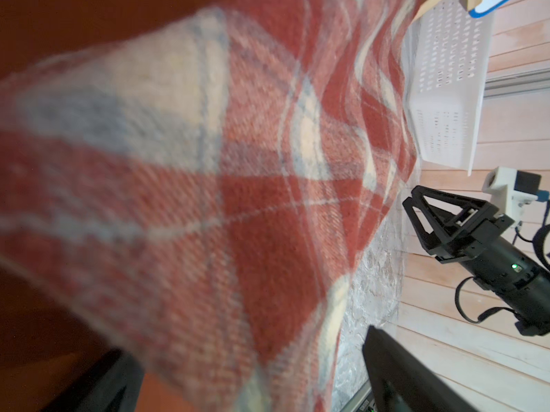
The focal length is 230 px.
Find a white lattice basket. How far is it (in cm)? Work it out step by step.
Location: (456, 36)
Edge pixels: (412, 77), (484, 87)
Apparent span = √((484 - 412)² + (87 - 77)²) = 73 px
Real span ≈ 11.2 cm
Distance = focal length × real span / apparent span = 230 × 11.2 / 73 = 35.3 cm
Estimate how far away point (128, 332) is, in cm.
7.5
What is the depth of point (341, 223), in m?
0.131
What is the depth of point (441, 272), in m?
0.634
